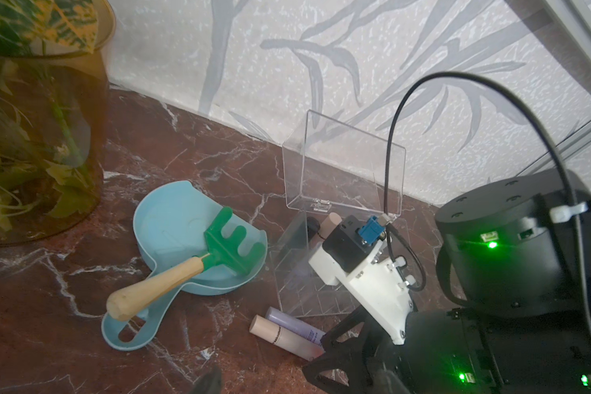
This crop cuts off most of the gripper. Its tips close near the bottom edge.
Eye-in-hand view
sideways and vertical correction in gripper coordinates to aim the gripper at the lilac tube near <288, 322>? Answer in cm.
0.9 to the left, 13.2 down

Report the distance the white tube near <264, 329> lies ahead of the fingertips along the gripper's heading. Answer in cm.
14.7

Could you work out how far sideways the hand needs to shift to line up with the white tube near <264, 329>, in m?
0.033 to the left

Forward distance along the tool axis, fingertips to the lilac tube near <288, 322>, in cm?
16.6

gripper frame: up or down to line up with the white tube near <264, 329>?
down

